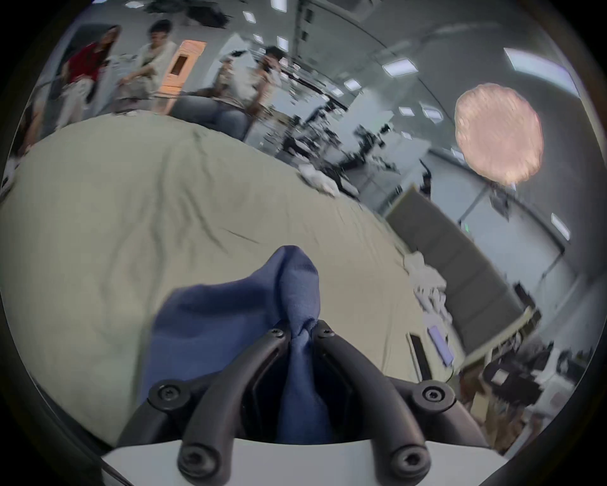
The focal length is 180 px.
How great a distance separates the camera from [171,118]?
0.660 metres

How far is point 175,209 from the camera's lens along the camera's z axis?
0.953 feet

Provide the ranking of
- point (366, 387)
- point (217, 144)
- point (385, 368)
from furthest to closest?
point (217, 144), point (385, 368), point (366, 387)

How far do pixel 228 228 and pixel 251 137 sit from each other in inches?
157.40

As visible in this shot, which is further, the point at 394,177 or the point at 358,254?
the point at 394,177

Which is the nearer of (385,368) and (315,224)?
(385,368)

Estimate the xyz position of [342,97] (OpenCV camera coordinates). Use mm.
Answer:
(1502, -5693, 5406)

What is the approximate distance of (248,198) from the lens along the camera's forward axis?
1.535ft

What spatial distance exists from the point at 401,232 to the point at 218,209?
114.7 cm

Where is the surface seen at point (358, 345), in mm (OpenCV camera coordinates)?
(104, 195, 296)

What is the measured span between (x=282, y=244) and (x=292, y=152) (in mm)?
3808

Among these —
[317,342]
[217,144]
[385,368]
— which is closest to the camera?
[317,342]

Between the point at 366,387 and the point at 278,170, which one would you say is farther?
the point at 278,170

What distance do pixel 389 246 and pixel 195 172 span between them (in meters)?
0.905

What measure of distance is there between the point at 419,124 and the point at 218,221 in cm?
863.0

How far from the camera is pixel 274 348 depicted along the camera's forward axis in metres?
0.076

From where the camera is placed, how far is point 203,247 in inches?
10.82

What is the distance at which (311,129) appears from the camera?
3561 mm

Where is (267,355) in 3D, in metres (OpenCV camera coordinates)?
(-0.016, 0.051, 0.071)

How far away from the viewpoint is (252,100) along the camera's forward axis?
1.103 meters

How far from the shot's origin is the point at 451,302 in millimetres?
679

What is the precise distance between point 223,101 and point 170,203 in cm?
125.6

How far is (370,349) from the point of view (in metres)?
0.303
